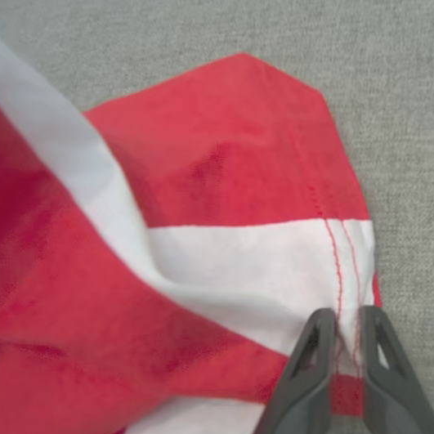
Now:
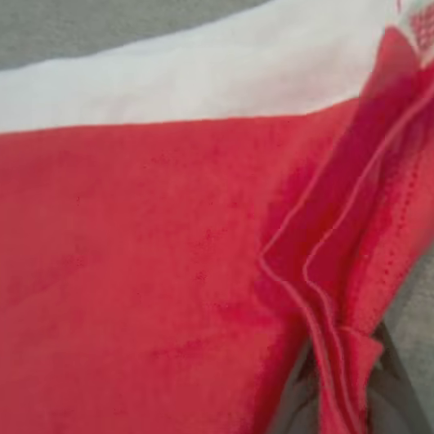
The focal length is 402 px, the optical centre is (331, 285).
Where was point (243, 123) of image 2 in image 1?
out of view
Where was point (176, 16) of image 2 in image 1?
out of view
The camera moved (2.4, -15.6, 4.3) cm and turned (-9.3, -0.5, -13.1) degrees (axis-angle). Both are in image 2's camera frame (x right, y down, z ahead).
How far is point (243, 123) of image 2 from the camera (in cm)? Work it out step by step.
Same point in image 1: out of view, so can't triangulate
Depth by eye ≈ 11.0 cm
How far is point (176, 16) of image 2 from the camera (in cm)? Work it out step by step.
Same point in image 1: out of view, so can't triangulate
Depth by eye ≈ 12.3 cm
